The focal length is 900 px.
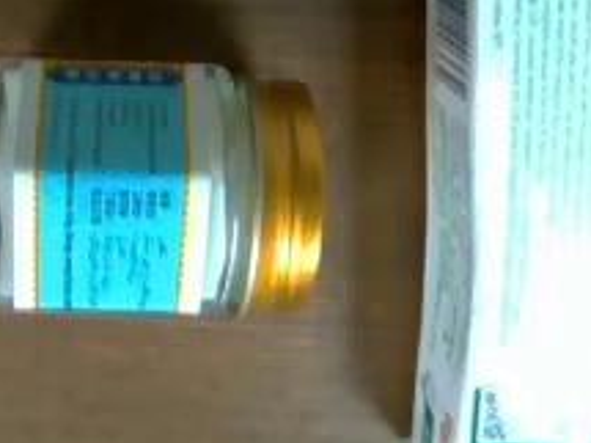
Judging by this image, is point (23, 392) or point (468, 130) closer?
point (468, 130)

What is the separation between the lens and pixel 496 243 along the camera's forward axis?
155mm

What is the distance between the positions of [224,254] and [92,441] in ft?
0.258

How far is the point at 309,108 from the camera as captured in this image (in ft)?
0.467

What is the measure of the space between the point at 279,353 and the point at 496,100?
7.3cm

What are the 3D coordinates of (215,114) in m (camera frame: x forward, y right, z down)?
(0.135, -0.012, -0.016)

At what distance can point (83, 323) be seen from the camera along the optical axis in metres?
0.178

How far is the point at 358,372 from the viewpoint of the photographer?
0.197 m

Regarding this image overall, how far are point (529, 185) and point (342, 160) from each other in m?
0.037

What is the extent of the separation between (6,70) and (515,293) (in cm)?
9.2

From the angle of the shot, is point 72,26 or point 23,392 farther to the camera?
point 23,392

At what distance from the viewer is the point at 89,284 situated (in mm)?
130

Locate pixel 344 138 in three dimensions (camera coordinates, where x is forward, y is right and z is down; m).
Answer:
(0.174, 0.008, -0.016)

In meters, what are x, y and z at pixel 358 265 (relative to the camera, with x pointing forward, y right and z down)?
(0.186, 0.012, 0.009)

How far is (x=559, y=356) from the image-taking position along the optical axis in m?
0.168

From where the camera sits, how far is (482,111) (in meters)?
0.146

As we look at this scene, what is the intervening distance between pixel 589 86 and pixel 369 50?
3.9 centimetres

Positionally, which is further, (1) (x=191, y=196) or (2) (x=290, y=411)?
(2) (x=290, y=411)

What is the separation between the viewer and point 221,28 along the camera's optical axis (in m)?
0.160

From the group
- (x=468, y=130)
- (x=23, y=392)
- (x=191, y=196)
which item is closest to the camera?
(x=191, y=196)

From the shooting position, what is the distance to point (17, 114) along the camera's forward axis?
12.7 centimetres

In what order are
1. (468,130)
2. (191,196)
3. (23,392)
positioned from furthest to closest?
(23,392) → (468,130) → (191,196)

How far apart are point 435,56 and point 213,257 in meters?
0.056
